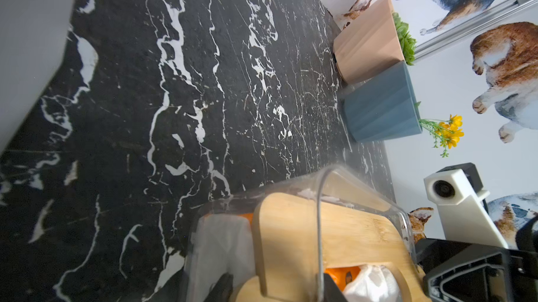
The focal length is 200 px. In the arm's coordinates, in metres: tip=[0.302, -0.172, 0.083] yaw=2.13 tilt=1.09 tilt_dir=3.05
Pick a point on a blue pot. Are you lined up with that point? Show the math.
Blue pot: pixel (381, 111)
Going straight down, the gripper lands at: (277, 284)
Error right in the image ≈ 0.287 m
Error up in the image ≈ 0.232 m
Image right, in the arm's axes = (cos(yaw), sin(yaw)) = (cos(2.13), sin(2.13)) = (-0.531, 0.848)
Image up, in the arm's axes = (-sin(yaw), cos(yaw)) = (-0.848, -0.531)
Move = error right · image right + error up · image up = 0.287 · (-0.531, 0.848) + 0.232 · (-0.848, -0.531) = (-0.349, 0.120) m
New position = tip + move = (0.302, -0.172) + (-0.349, 0.120) = (-0.047, -0.052) m
Length of the move = √((-0.349)² + 0.120²) = 0.369 m
Lined up (within 0.02 m)? 0.369 ≥ 0.02, so no
